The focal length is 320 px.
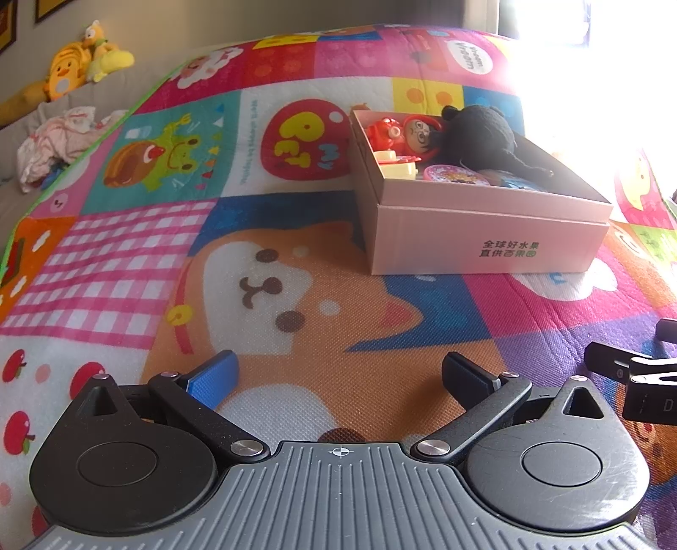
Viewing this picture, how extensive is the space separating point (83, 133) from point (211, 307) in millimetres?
913

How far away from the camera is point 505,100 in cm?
35.3

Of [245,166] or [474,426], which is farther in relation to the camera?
[245,166]

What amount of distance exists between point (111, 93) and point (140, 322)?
1099 millimetres

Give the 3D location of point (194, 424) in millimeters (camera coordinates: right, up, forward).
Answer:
(-36, -37, 68)

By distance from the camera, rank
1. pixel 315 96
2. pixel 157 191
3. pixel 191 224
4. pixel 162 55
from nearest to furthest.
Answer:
pixel 191 224, pixel 157 191, pixel 315 96, pixel 162 55

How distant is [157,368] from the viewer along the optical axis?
151mm

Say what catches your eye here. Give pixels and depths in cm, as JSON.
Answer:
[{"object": "cream-yellow toy", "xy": [396, 164], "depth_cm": 23.2}, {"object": "round pink tin", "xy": [450, 174], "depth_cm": 23.8}]

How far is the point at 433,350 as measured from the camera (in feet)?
0.543

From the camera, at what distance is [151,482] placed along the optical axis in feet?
0.143

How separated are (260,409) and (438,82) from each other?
0.422 meters

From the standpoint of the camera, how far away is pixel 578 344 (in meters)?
0.161

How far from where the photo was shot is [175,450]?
5.5 centimetres

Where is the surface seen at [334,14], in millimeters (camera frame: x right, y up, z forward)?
(-16, 955, 853)

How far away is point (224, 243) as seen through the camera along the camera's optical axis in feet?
0.774

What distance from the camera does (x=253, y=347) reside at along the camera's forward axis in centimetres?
16.5

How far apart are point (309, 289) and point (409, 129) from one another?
0.198m

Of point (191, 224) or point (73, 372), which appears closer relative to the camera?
point (73, 372)
